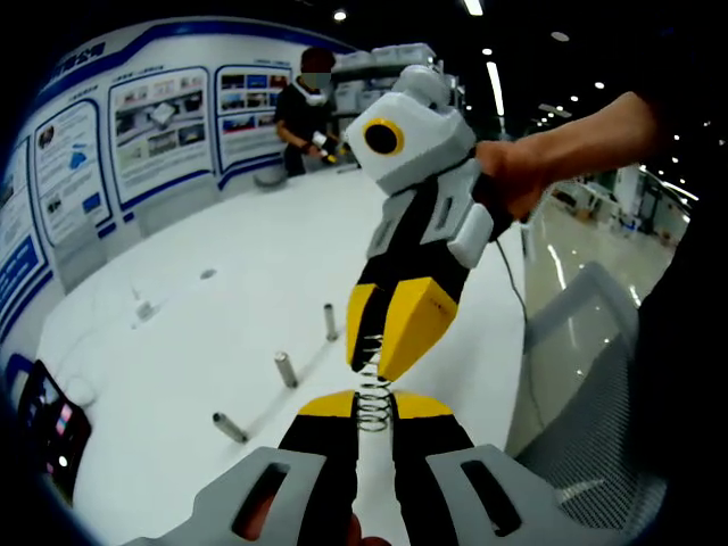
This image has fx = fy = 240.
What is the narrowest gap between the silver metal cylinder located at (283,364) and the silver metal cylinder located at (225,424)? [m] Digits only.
0.08
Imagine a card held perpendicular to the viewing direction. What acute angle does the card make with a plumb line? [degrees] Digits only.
34
